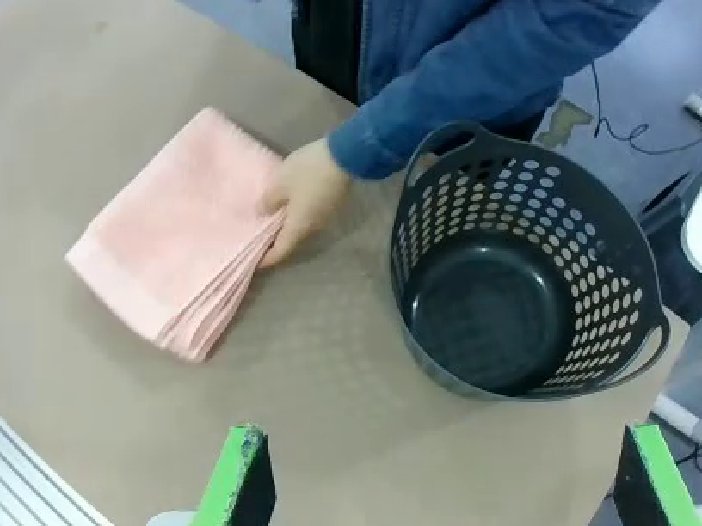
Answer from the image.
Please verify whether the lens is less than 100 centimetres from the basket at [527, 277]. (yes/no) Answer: Yes.
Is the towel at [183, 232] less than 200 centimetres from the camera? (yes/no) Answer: Yes.
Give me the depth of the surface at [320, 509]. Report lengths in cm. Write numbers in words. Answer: Sixty-five centimetres.
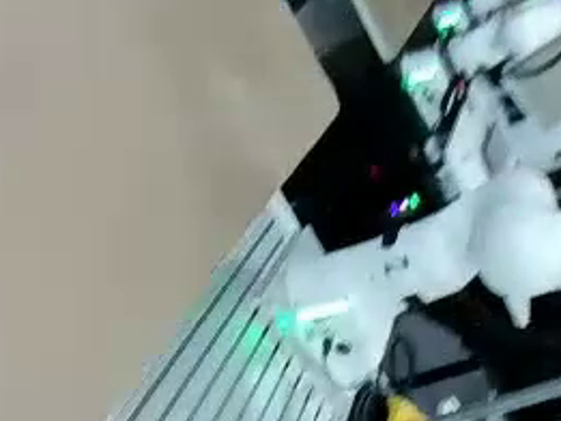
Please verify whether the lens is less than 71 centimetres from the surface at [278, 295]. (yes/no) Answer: No.
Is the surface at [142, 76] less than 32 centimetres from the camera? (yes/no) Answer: No.
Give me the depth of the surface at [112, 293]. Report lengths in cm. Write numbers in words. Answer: Sixty centimetres.
